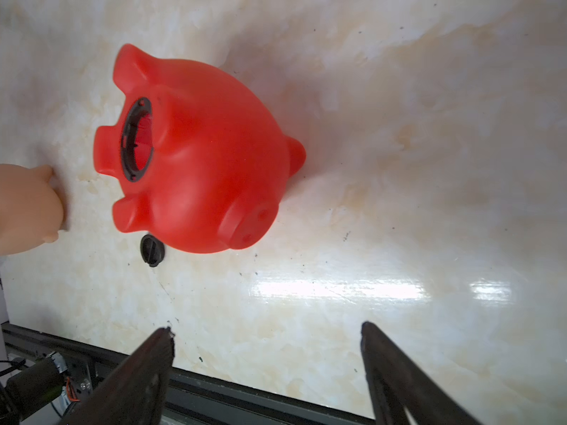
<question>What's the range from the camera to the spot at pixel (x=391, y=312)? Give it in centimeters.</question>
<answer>17.7 centimeters</answer>
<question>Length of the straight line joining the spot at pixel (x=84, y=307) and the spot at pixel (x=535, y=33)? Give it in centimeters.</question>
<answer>55.0 centimeters</answer>
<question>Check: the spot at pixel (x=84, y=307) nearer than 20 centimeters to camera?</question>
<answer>no</answer>
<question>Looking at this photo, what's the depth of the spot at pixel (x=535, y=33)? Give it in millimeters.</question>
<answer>132 millimeters</answer>
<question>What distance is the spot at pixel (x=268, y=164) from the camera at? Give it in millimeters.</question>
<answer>126 millimeters</answer>
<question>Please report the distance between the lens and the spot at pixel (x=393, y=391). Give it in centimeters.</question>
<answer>7.9 centimeters</answer>
